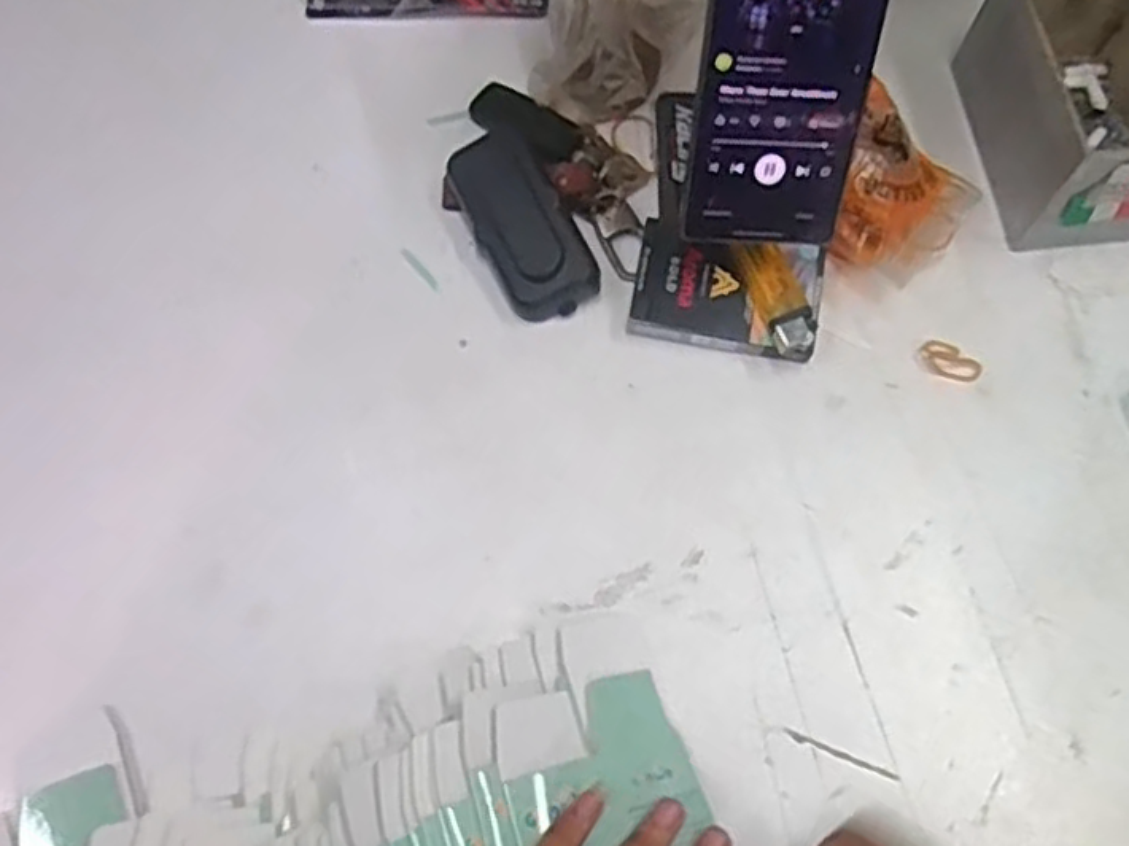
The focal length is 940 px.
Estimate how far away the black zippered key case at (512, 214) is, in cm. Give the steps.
Endpoints: (466, 146), (575, 312)
Actual size ≈ 10.7 cm
Size in pixels = √((575 - 466)² + (312 - 146)²) = 199 px
Distance = focal length × actual size / size in pixels = 940 × 10.7 / 199 = 50.5 cm
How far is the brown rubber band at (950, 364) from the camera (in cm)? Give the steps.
Endpoints: (918, 350), (981, 373)
Actual size ≈ 3.6 cm
Size in pixels = √((981 - 918)² + (373 - 350)²) = 67 px
Distance = focal length × actual size / size in pixels = 940 × 3.6 / 67 = 50.5 cm
